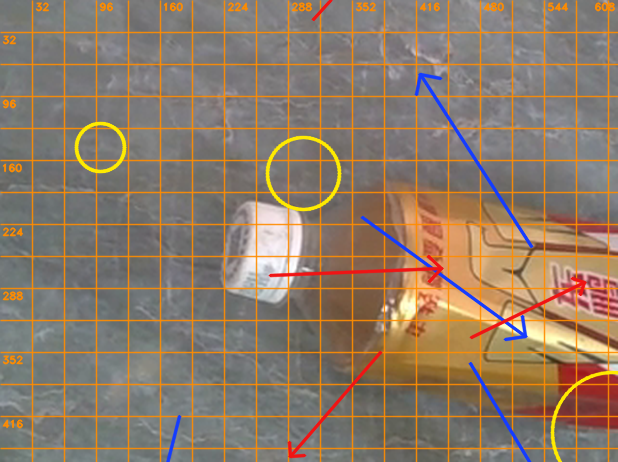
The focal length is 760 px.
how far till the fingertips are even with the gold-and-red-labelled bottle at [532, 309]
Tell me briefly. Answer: Approximately 12.1 cm.
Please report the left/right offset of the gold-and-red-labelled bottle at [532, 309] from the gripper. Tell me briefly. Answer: Probably 6.7 cm to the right.
